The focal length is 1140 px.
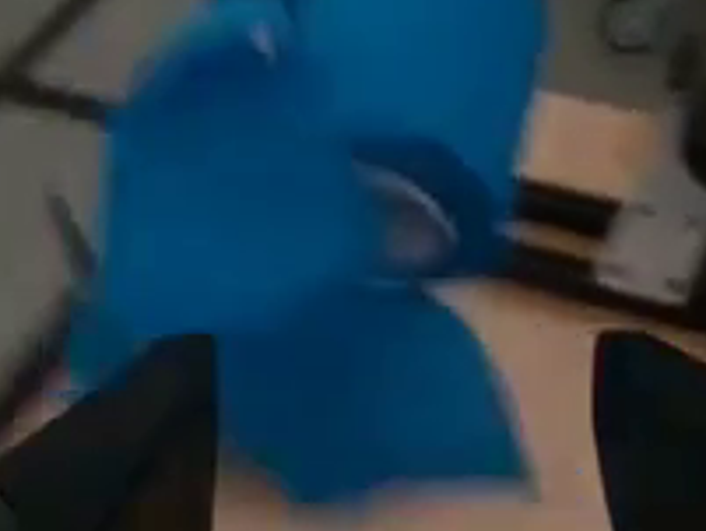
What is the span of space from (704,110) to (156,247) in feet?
1.562

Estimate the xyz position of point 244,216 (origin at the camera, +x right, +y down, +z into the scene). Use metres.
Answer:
(-0.018, -0.008, 0.186)

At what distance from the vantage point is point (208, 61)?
0.614 ft

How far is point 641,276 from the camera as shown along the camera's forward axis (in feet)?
2.239

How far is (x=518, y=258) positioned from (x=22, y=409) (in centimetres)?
31.2

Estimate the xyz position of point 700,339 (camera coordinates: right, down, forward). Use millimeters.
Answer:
(203, 42, 681)

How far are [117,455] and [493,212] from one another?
0.399ft

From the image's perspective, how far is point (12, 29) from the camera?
7.683ft

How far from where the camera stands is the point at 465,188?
0.612 feet

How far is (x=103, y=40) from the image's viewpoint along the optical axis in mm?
2293

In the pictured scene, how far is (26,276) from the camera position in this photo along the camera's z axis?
1845 mm

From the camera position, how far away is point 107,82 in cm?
219.7

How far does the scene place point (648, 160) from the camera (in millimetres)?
768

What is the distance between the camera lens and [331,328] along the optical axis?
0.188 meters

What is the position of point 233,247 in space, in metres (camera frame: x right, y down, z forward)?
(-0.020, -0.003, 0.187)
